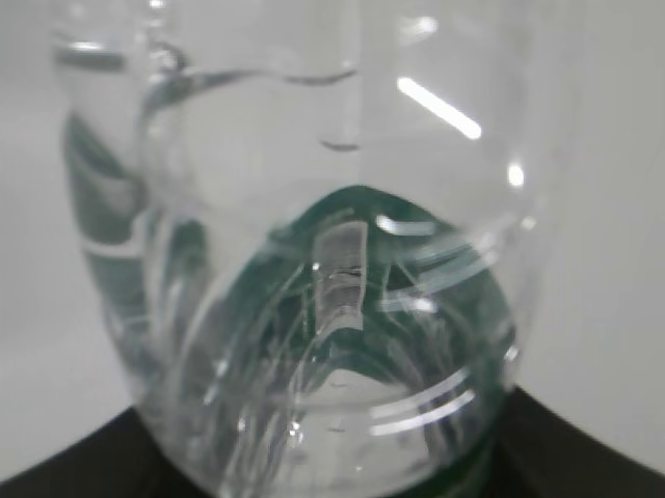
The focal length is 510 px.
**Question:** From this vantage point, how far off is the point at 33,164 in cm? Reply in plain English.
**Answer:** The camera is 22.9 cm from the point at 33,164.

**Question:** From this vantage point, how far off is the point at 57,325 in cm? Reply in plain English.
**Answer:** The camera is 25.6 cm from the point at 57,325.

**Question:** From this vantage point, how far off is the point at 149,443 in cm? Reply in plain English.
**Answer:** The camera is 7.1 cm from the point at 149,443.

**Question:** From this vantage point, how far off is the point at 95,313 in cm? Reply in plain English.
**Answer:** The camera is 28.1 cm from the point at 95,313.

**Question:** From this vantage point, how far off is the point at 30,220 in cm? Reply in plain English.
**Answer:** The camera is 23.1 cm from the point at 30,220.

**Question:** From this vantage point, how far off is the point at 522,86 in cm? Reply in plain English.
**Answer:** The camera is 34.1 cm from the point at 522,86.

